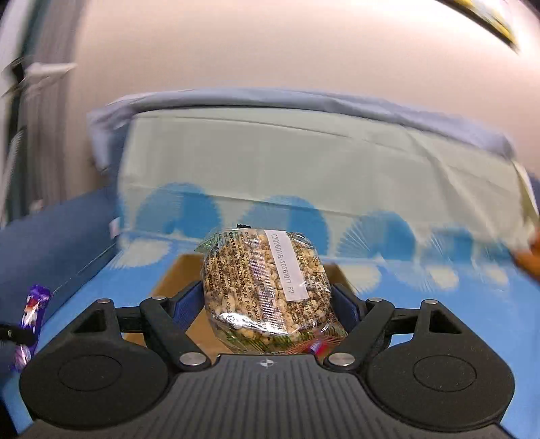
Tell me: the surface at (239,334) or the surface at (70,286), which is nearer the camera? The surface at (239,334).
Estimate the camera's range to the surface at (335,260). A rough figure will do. 29 in, roughly.
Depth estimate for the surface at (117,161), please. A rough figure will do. Maybe 27 in.
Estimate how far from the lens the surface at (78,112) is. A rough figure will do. 32 in.
